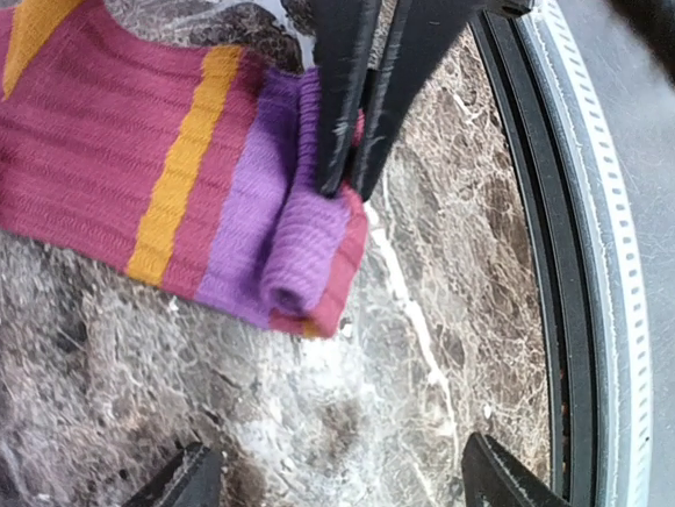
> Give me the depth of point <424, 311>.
In this image, the depth of point <424, 311> is roughly 5.4 in.
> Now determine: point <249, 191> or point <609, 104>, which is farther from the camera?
Comparing point <609, 104> and point <249, 191>, the more distant object is point <609, 104>.
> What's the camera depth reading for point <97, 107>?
Along the camera's viewing axis, point <97, 107> is 3.8 in out.
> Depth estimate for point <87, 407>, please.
The camera sees point <87, 407> at a depth of 3.4 in.
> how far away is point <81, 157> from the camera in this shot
Judging by eye, point <81, 157> is 3.7 in from the camera.
